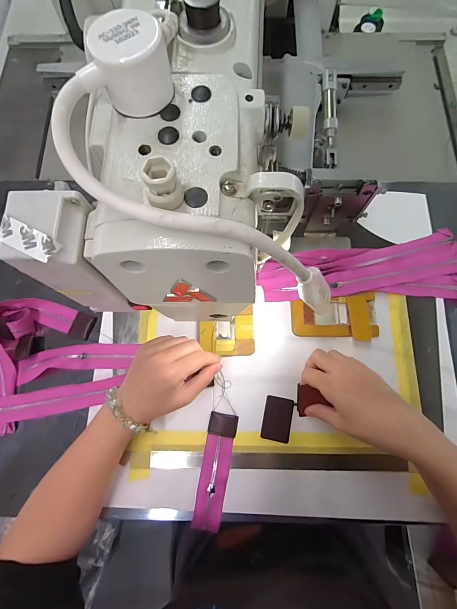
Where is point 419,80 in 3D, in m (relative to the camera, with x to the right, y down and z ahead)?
(0.334, -0.392, 0.533)

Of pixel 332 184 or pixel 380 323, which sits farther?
pixel 380 323

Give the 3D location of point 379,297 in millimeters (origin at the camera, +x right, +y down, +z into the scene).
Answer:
(207, -10, 417)

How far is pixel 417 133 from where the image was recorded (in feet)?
1.65

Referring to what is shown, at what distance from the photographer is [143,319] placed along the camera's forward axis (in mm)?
417

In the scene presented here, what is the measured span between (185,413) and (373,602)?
0.36 metres

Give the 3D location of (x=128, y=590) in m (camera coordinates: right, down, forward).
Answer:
(-0.341, 0.972, 1.037)

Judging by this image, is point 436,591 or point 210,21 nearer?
point 210,21

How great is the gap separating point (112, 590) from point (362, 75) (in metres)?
1.55

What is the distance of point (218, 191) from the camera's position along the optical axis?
16.9 centimetres

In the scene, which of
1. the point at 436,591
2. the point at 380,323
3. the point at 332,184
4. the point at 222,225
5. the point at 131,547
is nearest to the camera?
the point at 222,225

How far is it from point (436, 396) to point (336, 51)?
0.59 m

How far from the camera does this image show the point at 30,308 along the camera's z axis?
409 mm

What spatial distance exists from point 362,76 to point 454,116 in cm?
19.5

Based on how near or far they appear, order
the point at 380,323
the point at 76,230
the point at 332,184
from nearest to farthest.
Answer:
1. the point at 76,230
2. the point at 332,184
3. the point at 380,323

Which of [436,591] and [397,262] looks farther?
[436,591]

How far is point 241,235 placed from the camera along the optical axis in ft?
0.52

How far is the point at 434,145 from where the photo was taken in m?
0.50

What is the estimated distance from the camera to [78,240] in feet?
0.61

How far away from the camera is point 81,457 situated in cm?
32.2

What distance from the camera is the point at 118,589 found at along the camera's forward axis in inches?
40.79

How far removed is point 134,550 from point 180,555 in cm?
81.1

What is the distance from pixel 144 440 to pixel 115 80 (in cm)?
35.9
